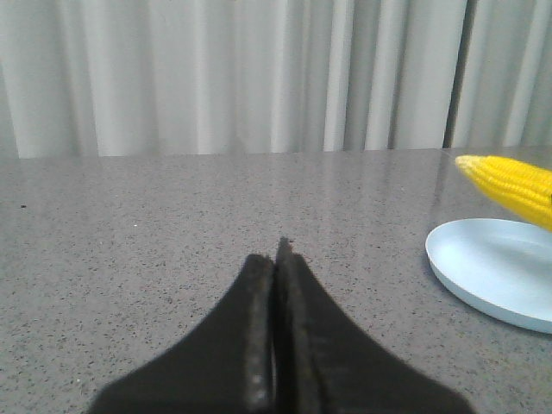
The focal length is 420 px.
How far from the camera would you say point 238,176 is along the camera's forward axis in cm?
67.7

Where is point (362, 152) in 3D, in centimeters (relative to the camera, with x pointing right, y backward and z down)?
(16.5, -81.0, -6.8)

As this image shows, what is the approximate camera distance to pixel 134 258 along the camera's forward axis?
17.54 inches

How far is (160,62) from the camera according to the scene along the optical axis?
727 mm

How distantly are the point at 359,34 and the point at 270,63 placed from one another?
168 mm

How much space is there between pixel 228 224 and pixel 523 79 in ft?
2.148

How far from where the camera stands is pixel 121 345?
32.9cm

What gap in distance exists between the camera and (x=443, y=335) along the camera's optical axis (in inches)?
13.48

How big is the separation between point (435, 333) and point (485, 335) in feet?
0.128

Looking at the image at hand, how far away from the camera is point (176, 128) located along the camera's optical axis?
0.770 m

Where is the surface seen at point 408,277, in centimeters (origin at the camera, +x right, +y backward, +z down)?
(13.0, -41.8, 8.8)

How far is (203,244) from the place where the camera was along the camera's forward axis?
1.556ft

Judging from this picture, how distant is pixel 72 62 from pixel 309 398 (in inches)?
30.28

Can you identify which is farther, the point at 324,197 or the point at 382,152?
the point at 382,152

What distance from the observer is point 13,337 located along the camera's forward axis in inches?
13.17

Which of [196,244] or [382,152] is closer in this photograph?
[196,244]

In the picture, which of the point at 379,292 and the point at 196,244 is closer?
the point at 379,292
